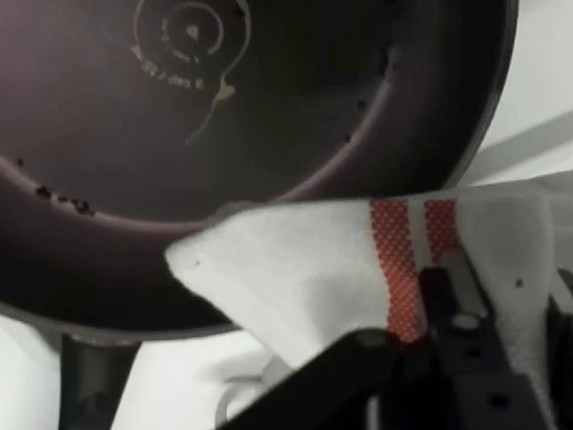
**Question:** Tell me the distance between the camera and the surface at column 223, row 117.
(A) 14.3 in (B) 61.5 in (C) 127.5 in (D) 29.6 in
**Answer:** (A) 14.3 in

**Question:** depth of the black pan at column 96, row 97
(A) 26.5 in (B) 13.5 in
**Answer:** (B) 13.5 in

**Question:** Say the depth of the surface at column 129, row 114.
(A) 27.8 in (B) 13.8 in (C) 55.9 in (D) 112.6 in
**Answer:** (B) 13.8 in

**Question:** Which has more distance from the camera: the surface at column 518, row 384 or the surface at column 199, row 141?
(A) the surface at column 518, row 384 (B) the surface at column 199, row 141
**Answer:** (B) the surface at column 199, row 141

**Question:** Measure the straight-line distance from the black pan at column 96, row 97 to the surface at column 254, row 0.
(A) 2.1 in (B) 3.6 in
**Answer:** (B) 3.6 in

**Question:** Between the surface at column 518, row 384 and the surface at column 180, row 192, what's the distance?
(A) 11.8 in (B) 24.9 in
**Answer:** (A) 11.8 in

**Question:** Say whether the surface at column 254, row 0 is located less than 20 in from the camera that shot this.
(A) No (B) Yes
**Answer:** (B) Yes

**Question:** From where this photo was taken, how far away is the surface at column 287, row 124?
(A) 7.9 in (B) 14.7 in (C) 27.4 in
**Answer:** (B) 14.7 in

